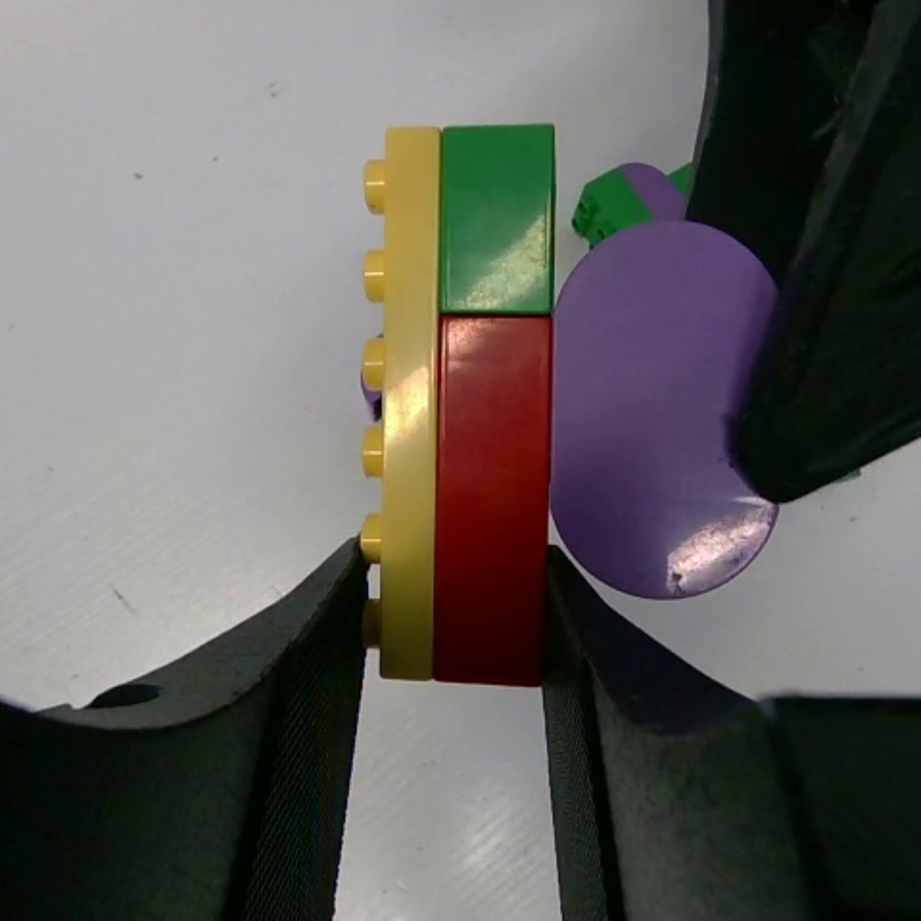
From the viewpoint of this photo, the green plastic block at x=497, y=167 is 13 centimetres away.
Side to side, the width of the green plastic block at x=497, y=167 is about 2 centimetres.
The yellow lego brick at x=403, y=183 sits 13 centimetres from the camera.
